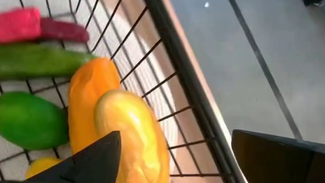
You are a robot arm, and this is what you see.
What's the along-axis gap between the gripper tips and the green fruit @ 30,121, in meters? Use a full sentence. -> To be level with the green fruit @ 30,121, the gripper must still advance 0.063 meters.
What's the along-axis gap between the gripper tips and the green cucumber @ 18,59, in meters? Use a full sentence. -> To be level with the green cucumber @ 18,59, the gripper must still advance 0.096 meters.
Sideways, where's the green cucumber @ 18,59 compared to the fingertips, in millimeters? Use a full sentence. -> To line the gripper up with the green cucumber @ 18,59, it needs to move 144 millimeters to the left.
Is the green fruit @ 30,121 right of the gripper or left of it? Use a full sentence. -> The lateral correction needed for the green fruit @ 30,121 is to the left.
